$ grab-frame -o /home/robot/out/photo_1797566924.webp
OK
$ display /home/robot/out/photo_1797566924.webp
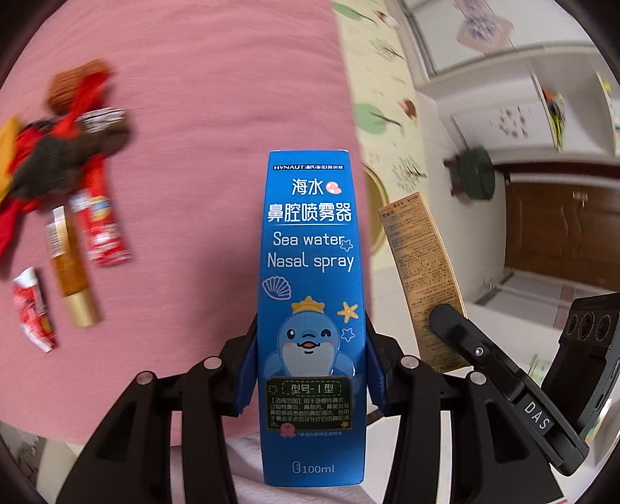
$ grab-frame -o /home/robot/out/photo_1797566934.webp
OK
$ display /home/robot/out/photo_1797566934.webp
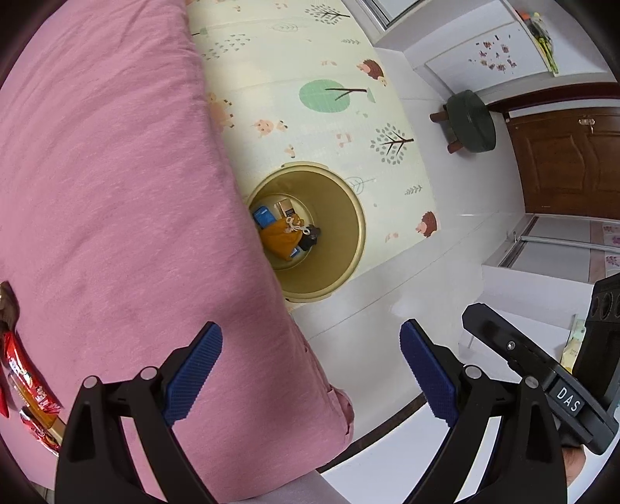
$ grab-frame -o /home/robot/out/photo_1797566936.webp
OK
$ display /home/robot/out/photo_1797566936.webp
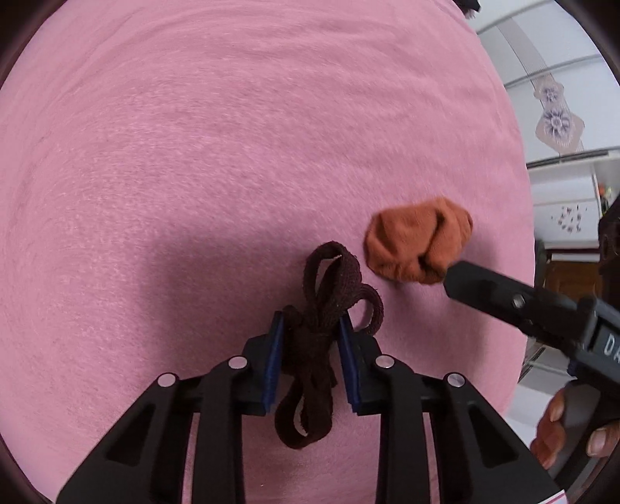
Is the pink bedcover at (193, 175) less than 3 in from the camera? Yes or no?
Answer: No
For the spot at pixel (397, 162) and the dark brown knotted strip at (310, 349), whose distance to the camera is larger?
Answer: The spot at pixel (397, 162), by depth.
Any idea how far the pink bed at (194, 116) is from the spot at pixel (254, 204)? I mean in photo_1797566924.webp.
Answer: Somewhere around 4.6 in.
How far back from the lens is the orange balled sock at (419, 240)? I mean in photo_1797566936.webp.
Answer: 4.7 in.
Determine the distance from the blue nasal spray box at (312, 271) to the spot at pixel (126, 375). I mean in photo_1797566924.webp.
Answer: Somewhere around 10.0 in.
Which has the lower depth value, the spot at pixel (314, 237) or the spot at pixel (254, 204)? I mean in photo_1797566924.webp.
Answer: The spot at pixel (314, 237), it seems.
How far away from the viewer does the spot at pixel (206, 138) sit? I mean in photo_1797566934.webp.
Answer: About 7.3 in.
